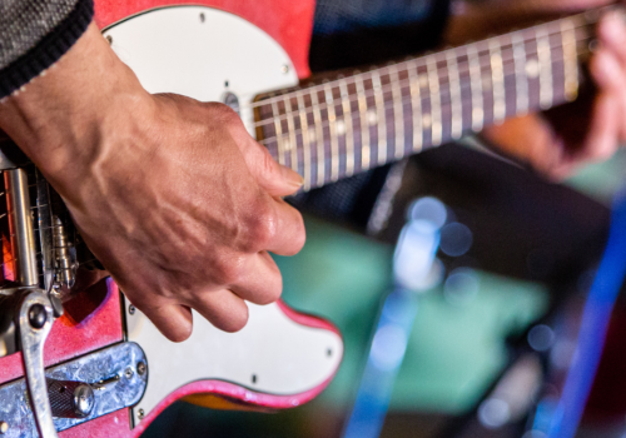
<question>Depth of the point at (452, 159) minus depth of the wood grain fretboard at (423, 100) (meters)? Roughly is fine.</question>
<answer>0.29</answer>
<question>Depth of the point at (500, 90) minus depth of the point at (237, 233) (meters)? Roughly is fine.</question>
<answer>0.24</answer>
<question>What is the depth value of the point at (14, 277) (meters)? Roughly is fine.</question>
<answer>0.47</answer>
<question>Taking depth into account, what's the distance between the point at (237, 233) and the wood grain fretboard at (423, 100) (meters)? Roughly is fine.</question>
<answer>0.28</answer>
